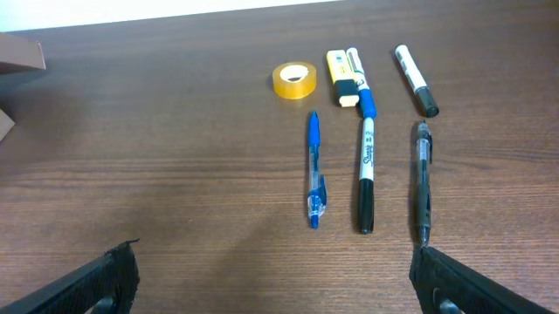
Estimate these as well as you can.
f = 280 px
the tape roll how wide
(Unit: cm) 5.3 cm
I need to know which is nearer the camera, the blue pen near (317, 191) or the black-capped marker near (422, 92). the blue pen
